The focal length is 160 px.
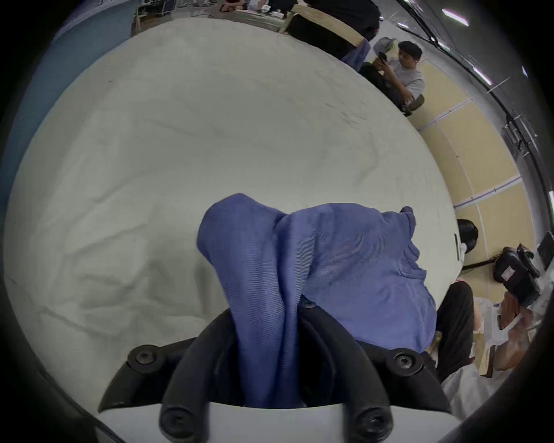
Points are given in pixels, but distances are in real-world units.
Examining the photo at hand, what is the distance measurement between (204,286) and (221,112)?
0.545 feet

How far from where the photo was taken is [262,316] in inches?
2.51

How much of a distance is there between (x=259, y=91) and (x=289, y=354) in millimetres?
268

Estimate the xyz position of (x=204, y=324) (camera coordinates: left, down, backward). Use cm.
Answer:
(5.0, 7.0, -9.1)

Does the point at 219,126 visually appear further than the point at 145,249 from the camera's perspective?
Yes

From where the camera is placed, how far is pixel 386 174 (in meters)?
0.253

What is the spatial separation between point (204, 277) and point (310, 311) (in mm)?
71

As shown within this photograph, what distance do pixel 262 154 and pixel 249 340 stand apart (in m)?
0.146

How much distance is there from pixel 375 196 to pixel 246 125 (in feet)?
0.643

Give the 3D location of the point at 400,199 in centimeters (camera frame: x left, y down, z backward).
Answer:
(-23.1, -4.3, -25.1)

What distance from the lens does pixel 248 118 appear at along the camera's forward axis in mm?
153

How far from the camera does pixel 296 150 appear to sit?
0.167 metres

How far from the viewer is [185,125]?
121 mm

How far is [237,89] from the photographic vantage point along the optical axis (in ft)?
0.528

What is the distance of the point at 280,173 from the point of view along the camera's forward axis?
0.489ft

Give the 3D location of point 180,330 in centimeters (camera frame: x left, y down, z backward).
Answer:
(6.6, 7.3, -8.3)

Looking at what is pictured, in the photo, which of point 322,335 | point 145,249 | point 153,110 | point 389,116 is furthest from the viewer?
point 389,116

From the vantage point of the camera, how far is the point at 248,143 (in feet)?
0.471

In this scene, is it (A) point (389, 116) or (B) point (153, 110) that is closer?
(B) point (153, 110)

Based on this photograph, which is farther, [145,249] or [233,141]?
[233,141]

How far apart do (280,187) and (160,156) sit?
109 mm

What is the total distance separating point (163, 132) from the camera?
111 millimetres

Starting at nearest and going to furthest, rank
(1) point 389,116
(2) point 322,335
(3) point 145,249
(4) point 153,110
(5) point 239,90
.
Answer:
(2) point 322,335 → (3) point 145,249 → (4) point 153,110 → (5) point 239,90 → (1) point 389,116
